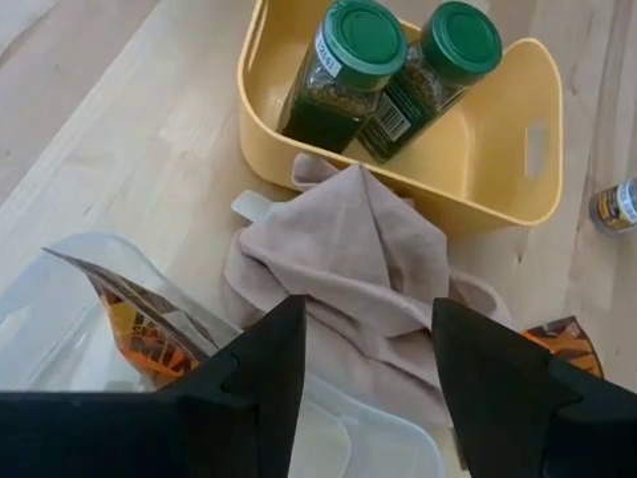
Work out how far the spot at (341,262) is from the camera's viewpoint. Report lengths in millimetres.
I'd say 223 millimetres.
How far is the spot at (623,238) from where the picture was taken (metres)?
0.398 metres from the camera.
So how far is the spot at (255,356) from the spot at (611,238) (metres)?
About 0.428 metres apart.
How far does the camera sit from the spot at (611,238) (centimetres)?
39.3 centimetres from the camera.
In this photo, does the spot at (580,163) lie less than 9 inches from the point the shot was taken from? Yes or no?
No
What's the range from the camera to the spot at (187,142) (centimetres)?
Looks like 28.6 centimetres.
